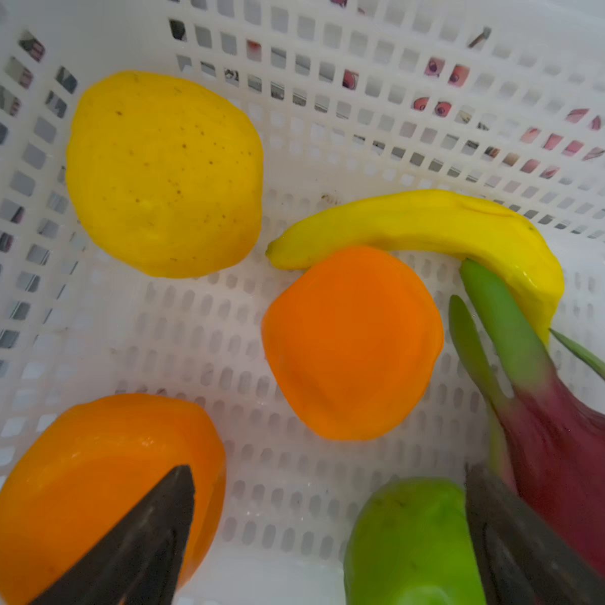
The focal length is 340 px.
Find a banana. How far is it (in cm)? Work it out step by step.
Location: (458, 225)
Opposite edges: (314, 215), (564, 285)
Span in the image = √((564 - 314)² + (285 - 215)²) = 260 px
True span ≈ 13.0 cm
Distance from the camera = focal length · true span / span in the image = 340 · 13.0 / 260 = 17.0 cm
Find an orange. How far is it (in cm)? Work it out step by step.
Location: (353, 326)
Opposite edges: (283, 392), (431, 296)
Span in the image = √((431 - 283)² + (392 - 296)²) = 176 px
True span ≈ 7.0 cm
Distance from the camera = focal length · true span / span in the image = 340 · 7.0 / 176 = 13.5 cm
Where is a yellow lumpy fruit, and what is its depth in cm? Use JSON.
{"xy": [165, 158], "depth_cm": 11.3}
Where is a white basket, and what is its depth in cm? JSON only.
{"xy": [7, 326], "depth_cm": 12.5}
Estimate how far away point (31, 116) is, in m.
0.120
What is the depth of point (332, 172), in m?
0.187
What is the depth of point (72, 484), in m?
0.110
